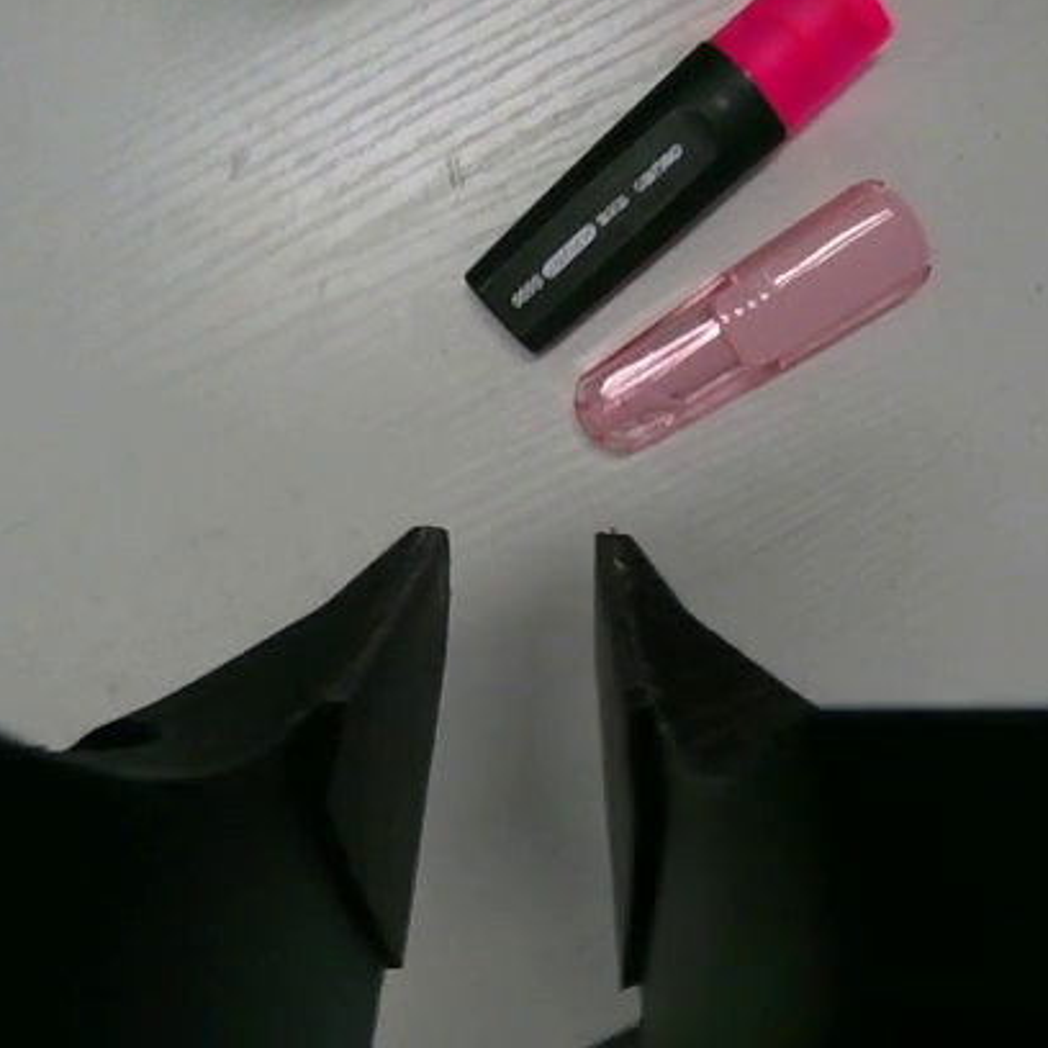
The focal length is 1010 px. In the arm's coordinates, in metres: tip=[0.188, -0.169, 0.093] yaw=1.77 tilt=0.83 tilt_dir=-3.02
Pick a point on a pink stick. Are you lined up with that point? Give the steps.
Pink stick: at (753, 317)
Spot straight below the gripper: (504, 493)
Offset right in the picture ≈ 0.055 m
Offset up in the picture ≈ 0.039 m
Picture right, in the arm's axes = (cos(yaw), sin(yaw)) = (cos(1.77), sin(1.77)) = (-0.198, 0.980)
Picture up, in the arm's axes = (-sin(yaw), cos(yaw)) = (-0.980, -0.198)
Move = offset right × picture right + offset up × picture up = 0.055 × (-0.198, 0.980) + 0.039 × (-0.980, -0.198) = (-0.049, 0.046) m
Goal = tip + move = (0.188, -0.169) + (-0.049, 0.046) = (0.139, -0.123) m
Length of the move = √((-0.049)² + 0.046²) = 0.067 m
Lined up (within 0.02 m)? 0.067 ≥ 0.02, so no
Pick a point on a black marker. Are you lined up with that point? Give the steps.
Black marker: at (638, 240)
Spot straight below the gripper: (504, 493)
Offset right in the picture ≈ 0.029 m
Offset up in the picture ≈ 0.055 m
Picture right, in the arm's axes = (cos(yaw), sin(yaw)) = (cos(1.77), sin(1.77)) = (-0.198, 0.980)
Picture up, in the arm's axes = (-sin(yaw), cos(yaw)) = (-0.980, -0.198)
Move = offset right × picture right + offset up × picture up = 0.029 × (-0.198, 0.980) + 0.055 × (-0.980, -0.198) = (-0.060, 0.018) m
Goal = tip + move = (0.188, -0.169) + (-0.060, 0.018) = (0.128, -0.151) m
Length of the move = √((-0.060)² + 0.018²) = 0.063 m
Lined up (within 0.02 m)? 0.063 ≥ 0.02, so no
